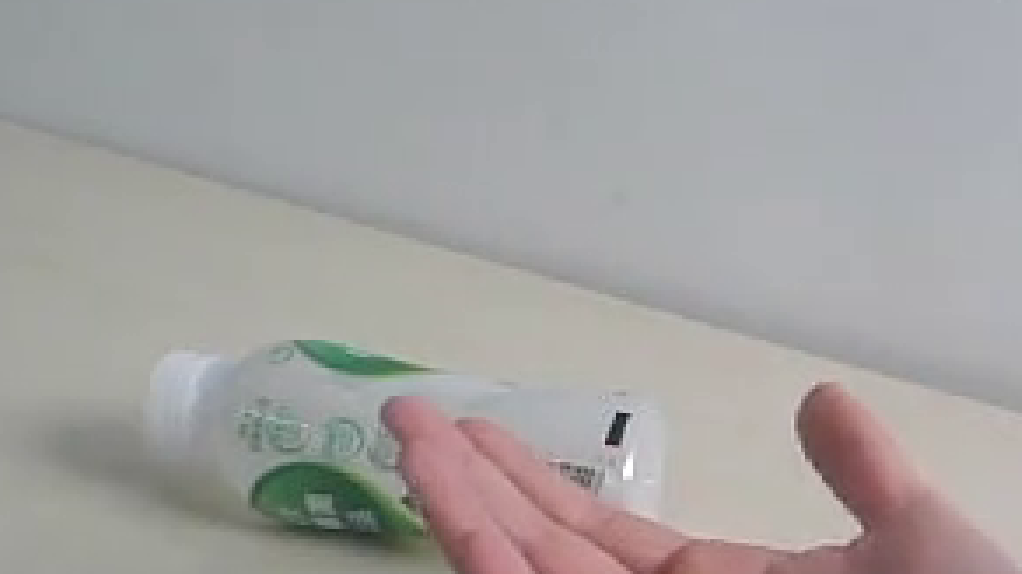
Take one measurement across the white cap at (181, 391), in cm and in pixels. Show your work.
Actual span ≈ 3.6 cm
Opposite edges: (157, 453), (195, 355)
Span in the image = √((195 - 157)² + (453 - 355)²) = 105 px
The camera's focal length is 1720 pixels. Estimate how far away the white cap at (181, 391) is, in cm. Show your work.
Depth = focal length × actual span / span in the image = 1720 × 3.6 / 105 = 59.0 cm
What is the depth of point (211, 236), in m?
0.820
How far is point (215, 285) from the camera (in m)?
0.770
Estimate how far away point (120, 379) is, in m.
0.684
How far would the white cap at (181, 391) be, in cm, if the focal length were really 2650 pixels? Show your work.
Depth = focal length × actual span / span in the image = 2650 × 3.6 / 105 = 90.9 cm
